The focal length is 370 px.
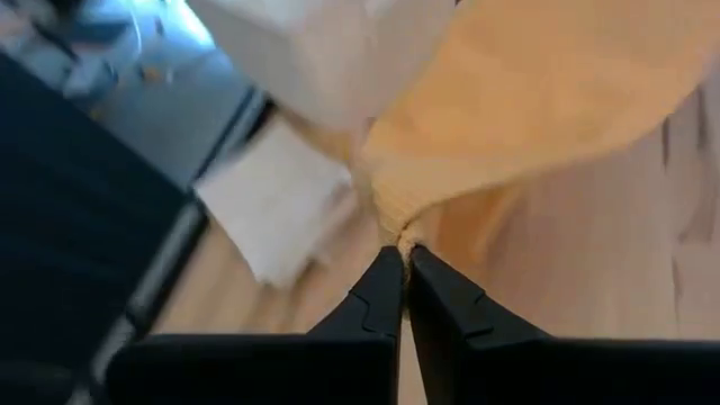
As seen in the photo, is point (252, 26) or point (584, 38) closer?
point (584, 38)

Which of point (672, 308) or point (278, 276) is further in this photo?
point (278, 276)

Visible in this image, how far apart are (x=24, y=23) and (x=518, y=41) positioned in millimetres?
3933

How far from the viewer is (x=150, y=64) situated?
276.4cm

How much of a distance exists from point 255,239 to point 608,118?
40.1cm

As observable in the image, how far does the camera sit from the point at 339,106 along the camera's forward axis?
1.591 feet

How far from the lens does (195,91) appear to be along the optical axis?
2.383 meters

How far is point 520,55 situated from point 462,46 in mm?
35

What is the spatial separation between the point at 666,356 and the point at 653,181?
0.458m

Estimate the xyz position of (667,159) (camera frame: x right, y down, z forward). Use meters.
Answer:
(0.336, -0.052, 0.398)

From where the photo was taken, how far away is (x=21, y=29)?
2.789m

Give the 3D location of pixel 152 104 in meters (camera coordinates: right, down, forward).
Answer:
(-1.429, -0.693, 2.450)

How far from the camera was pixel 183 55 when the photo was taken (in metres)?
2.698

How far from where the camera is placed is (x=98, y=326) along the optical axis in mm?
577

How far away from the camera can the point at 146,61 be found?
2802 mm

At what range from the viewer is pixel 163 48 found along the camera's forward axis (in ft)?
9.319

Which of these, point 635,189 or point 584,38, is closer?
point 584,38

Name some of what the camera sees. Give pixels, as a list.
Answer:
- towel (401, 234)
